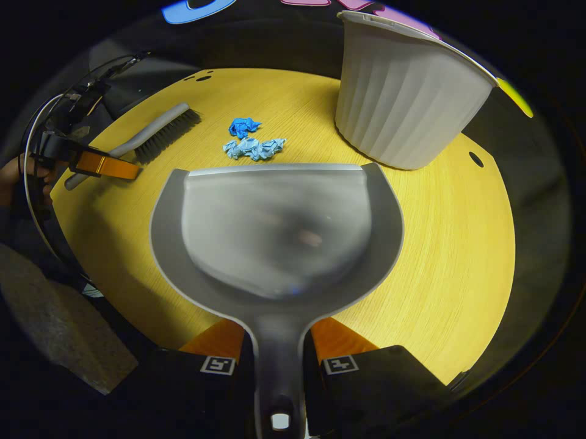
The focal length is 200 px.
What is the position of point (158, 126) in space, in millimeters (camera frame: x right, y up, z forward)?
(-201, 167, 214)

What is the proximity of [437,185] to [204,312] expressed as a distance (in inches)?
14.72

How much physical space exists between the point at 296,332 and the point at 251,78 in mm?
640

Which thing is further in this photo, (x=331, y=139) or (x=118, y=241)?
(x=331, y=139)

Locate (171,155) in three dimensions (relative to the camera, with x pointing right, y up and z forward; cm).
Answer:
(-19.5, 12.1, 25.6)

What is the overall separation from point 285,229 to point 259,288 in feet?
0.202

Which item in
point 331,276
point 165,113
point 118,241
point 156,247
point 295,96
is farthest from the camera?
point 295,96

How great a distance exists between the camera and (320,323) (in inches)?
4.33

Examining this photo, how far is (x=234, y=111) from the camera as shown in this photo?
12.42 inches

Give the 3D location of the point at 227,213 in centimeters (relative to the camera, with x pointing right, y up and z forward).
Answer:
(-6.0, 0.7, 17.2)

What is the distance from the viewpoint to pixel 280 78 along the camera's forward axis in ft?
1.369

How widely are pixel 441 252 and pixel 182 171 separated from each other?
32.2 cm

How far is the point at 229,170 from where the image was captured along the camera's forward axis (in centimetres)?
17.5

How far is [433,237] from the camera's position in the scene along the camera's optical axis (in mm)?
204

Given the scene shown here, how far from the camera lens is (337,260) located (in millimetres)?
157

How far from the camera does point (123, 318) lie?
0.447 feet

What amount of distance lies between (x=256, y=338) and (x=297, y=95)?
47.7 centimetres

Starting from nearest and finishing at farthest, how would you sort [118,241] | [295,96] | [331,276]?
[331,276] < [118,241] < [295,96]

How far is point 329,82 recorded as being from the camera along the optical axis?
41.7 centimetres

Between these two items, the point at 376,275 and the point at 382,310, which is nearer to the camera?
the point at 376,275

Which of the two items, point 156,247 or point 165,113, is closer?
point 156,247

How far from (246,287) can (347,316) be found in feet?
0.340

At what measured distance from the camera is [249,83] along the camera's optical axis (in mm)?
397
